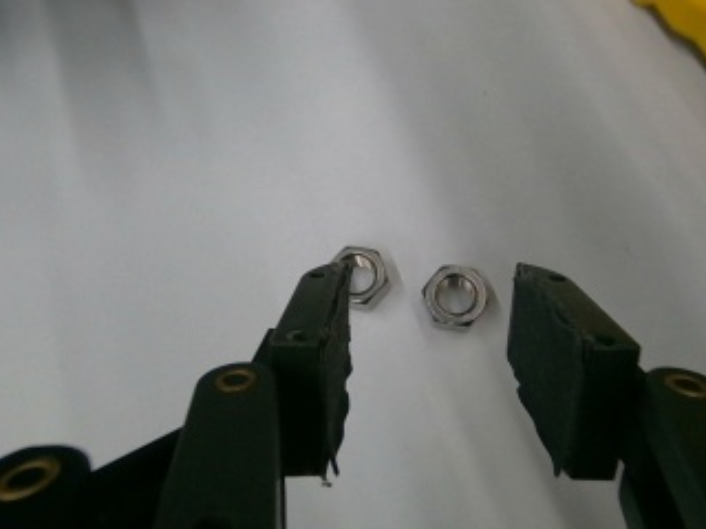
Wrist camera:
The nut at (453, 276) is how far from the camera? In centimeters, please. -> 17.5
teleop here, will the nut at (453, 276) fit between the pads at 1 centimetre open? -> No.
